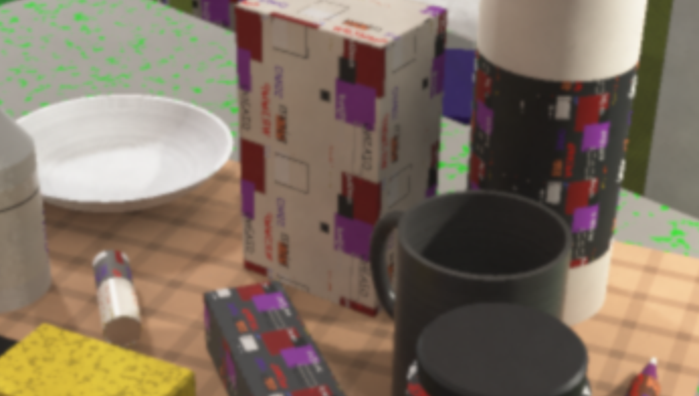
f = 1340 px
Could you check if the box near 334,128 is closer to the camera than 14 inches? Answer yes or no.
No
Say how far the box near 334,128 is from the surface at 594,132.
5.5 inches
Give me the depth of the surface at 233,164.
36.9 inches
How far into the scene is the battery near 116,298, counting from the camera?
29.6 inches
